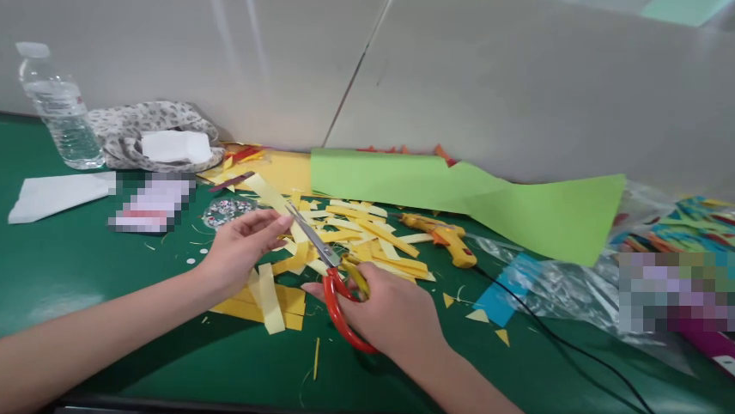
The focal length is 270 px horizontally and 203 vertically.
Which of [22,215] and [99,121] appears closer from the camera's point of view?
[22,215]

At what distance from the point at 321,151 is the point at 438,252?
36.7 centimetres

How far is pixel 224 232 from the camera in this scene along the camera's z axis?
24.8 cm

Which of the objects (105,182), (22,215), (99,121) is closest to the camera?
(22,215)

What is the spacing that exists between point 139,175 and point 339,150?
44.1 centimetres

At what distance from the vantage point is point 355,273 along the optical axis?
0.294m

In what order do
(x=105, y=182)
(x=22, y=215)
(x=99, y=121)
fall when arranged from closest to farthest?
(x=22, y=215) → (x=105, y=182) → (x=99, y=121)

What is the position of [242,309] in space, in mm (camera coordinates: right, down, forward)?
(-129, 146, 265)

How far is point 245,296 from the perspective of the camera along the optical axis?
10.97 inches

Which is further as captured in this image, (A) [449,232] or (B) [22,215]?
(A) [449,232]

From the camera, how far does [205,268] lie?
8.24 inches

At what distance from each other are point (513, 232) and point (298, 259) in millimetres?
418

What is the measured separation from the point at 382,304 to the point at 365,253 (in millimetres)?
148

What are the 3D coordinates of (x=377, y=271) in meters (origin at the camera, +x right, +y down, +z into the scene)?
(0.008, 0.083, 0.283)

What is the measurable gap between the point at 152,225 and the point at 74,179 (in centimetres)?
21.2

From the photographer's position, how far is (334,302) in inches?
9.67

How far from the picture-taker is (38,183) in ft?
0.885

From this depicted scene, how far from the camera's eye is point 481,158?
77.2 centimetres

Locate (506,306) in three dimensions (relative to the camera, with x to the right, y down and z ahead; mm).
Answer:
(167, 170, 437)

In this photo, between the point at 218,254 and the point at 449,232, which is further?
the point at 449,232

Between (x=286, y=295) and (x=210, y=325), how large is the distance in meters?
0.090

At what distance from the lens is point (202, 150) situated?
0.435 metres

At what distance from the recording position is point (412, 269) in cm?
41.3
